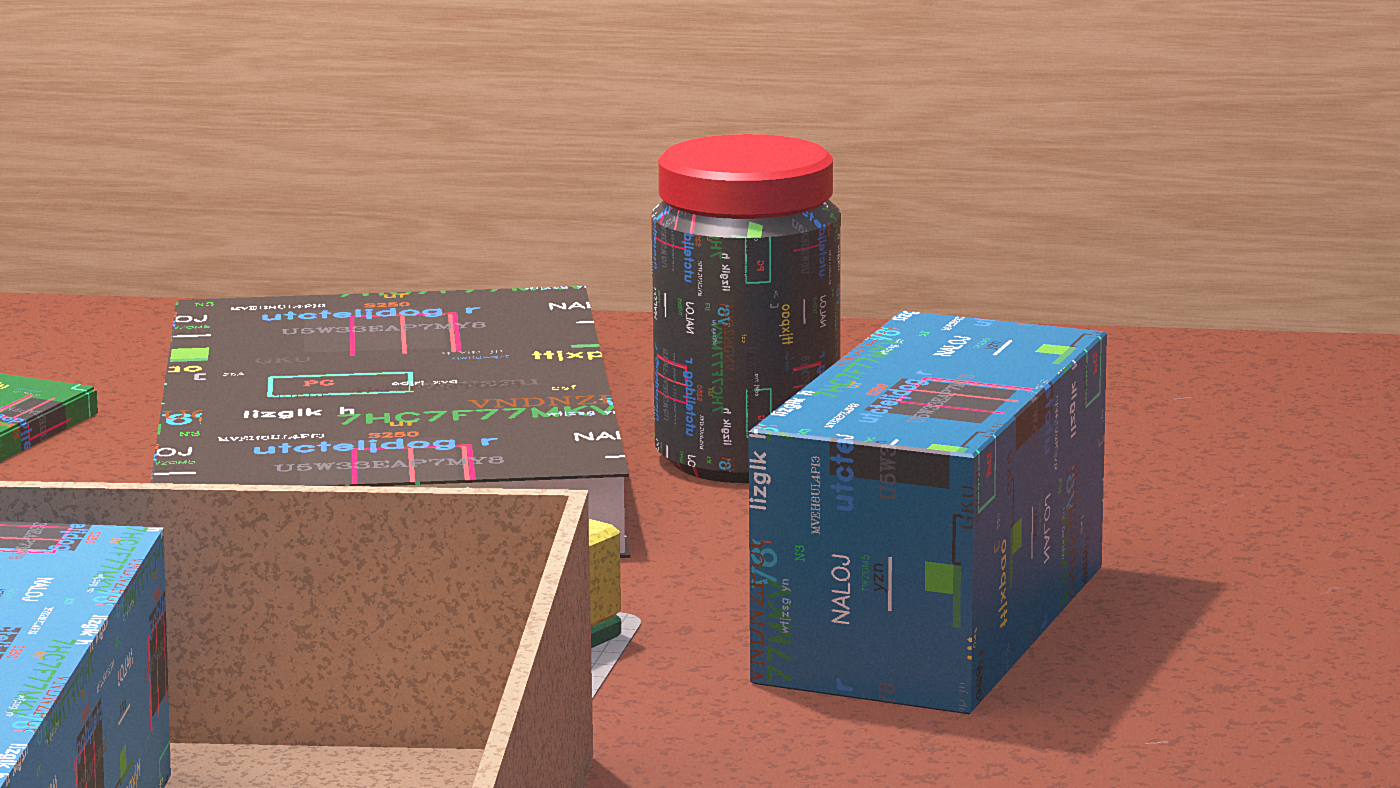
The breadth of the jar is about 0.06m.
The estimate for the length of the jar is 0.11m.
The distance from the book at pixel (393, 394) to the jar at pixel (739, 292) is 0.12m.
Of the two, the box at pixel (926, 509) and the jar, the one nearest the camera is the box.
